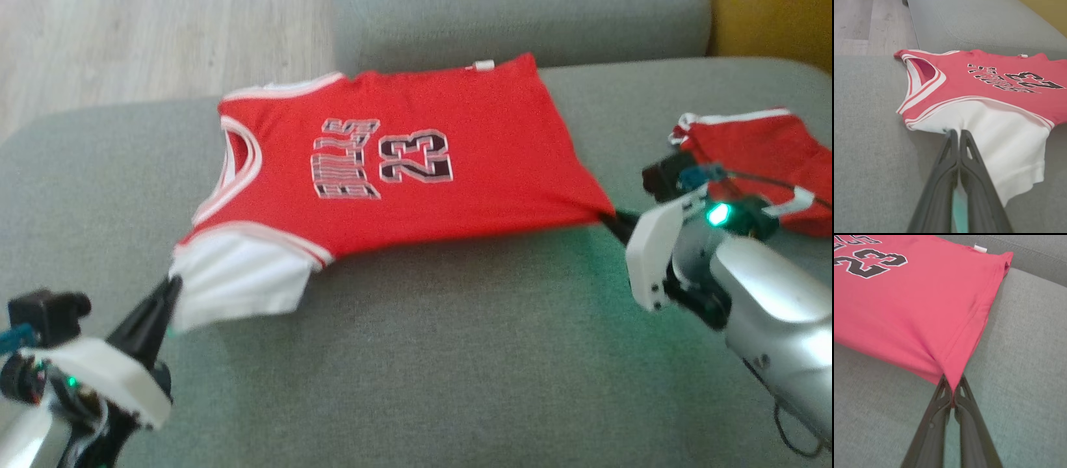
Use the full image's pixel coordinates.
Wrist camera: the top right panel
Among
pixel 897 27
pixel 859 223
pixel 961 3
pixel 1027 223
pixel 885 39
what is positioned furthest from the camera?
pixel 897 27

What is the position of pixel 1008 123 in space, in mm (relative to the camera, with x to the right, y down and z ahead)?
(50, 6, 158)

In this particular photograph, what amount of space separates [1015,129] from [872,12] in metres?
1.546

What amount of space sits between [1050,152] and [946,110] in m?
0.172

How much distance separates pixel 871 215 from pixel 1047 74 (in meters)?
0.383

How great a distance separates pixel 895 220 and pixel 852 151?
0.088 m

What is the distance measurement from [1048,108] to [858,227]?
0.235 metres

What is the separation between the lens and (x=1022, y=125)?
16.1 centimetres

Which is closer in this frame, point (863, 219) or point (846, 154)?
point (863, 219)

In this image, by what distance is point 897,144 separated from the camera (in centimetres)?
21.6

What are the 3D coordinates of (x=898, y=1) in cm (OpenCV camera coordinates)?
(-44.9, -99.0, 160.1)

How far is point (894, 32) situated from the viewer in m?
1.212

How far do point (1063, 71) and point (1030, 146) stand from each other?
1.080ft

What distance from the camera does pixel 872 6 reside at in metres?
1.423

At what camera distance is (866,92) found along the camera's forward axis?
270 mm

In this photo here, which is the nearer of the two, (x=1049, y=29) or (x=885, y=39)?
(x=1049, y=29)

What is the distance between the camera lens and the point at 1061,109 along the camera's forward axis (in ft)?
0.730

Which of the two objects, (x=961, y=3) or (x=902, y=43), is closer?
(x=961, y=3)

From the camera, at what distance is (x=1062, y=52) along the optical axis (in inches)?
26.38

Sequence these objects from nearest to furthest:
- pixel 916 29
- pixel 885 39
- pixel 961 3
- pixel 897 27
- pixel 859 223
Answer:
1. pixel 859 223
2. pixel 961 3
3. pixel 916 29
4. pixel 885 39
5. pixel 897 27

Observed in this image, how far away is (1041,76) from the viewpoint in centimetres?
35.6

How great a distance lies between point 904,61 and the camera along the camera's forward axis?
1.122ft

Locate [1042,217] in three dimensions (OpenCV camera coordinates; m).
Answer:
(0.097, 0.108, 0.188)
